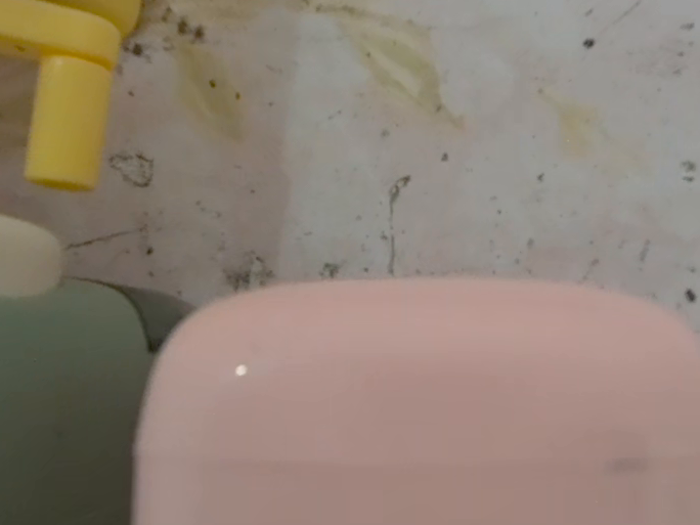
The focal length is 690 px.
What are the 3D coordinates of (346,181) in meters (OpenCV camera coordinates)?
(0.000, -0.016, 0.145)

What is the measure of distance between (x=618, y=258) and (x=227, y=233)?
8.1 cm

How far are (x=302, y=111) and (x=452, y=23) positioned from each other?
0.120 ft

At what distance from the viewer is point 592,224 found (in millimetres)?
131

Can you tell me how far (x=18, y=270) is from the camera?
0.10 metres

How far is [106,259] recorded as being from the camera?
15.7cm

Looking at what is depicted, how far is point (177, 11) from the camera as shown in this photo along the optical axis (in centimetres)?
15.9

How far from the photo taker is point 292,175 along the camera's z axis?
0.485ft

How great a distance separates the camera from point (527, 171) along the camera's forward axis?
0.14 m

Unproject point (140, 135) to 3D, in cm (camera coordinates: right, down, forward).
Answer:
(-4.5, -2.6, 15.8)

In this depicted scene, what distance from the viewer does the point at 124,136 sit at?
0.16 m

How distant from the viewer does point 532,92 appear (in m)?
0.14

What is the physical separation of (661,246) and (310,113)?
0.251ft

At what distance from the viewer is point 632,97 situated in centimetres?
13.2

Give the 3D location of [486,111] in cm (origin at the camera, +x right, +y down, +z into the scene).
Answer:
(2.9, -2.9, 13.9)

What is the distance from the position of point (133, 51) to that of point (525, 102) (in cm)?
8.8
